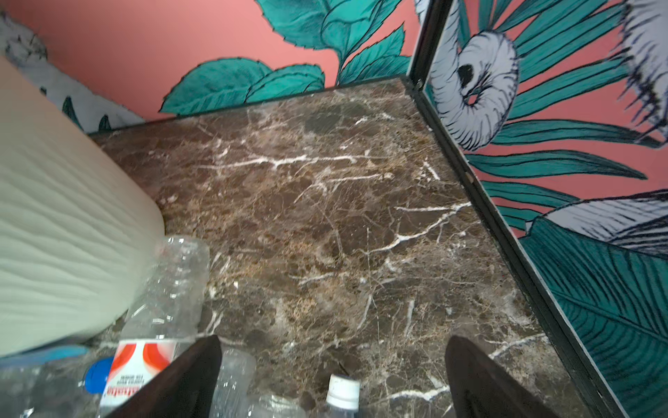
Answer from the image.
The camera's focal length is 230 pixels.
From the tips of the fingers, how far forward along the approach axis is the blue cap at [98, 372]?
0.084m
Give me the fingertip distance to the Wahaha bottle at [158, 331].
0.233m
Operator check: the blue cap at [98, 372] left or right of TCP?
Left
distance gripper fingertips→the red-and-white label?
0.234m
